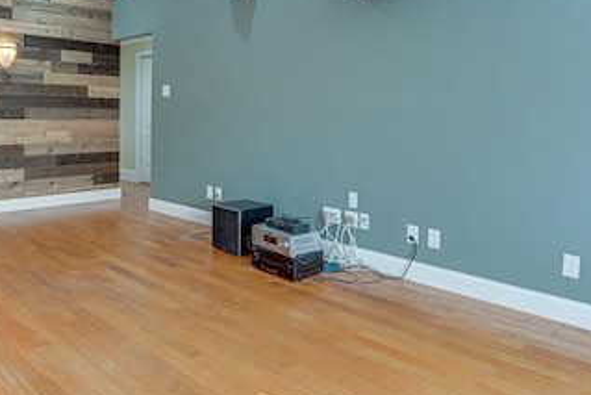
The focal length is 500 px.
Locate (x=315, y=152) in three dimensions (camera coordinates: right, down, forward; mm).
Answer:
(150, -382, 4114)

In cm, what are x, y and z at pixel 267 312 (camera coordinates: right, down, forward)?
(-18, 66, 315)

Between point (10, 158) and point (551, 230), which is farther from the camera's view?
point (10, 158)

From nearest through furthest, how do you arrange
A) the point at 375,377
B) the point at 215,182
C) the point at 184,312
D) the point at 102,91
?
the point at 375,377 < the point at 184,312 < the point at 215,182 < the point at 102,91

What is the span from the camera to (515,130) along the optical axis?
3.18 metres

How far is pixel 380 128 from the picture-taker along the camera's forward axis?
3.71 meters

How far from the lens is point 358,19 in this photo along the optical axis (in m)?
3.69

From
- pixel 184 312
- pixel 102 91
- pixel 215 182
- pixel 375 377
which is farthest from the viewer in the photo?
pixel 102 91

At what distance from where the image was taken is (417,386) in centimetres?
244

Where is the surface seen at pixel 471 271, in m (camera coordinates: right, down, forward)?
(1.11, 0.44, 3.48)

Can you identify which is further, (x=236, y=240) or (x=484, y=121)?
(x=236, y=240)

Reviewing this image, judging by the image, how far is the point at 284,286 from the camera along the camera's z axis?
359 centimetres

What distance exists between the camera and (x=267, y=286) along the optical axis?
3.58 m

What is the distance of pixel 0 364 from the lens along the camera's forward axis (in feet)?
7.90

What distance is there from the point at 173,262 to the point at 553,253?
258 centimetres

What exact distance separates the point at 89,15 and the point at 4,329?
4.35 metres

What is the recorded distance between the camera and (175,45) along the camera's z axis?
5.17 metres

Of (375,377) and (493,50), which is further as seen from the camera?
(493,50)

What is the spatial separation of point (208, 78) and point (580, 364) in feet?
12.1

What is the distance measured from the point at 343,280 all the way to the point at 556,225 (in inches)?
54.7

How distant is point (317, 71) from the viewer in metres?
4.00

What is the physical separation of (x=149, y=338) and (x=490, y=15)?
109 inches

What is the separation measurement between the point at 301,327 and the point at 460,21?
7.09 ft
